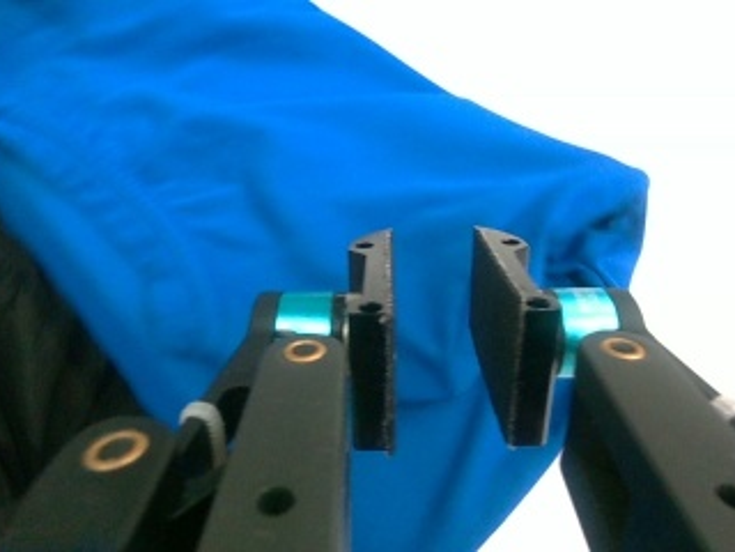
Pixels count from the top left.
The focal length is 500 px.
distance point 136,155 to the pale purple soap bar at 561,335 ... Not found
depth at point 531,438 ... 87 millimeters
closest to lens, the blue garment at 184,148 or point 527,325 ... Point 527,325
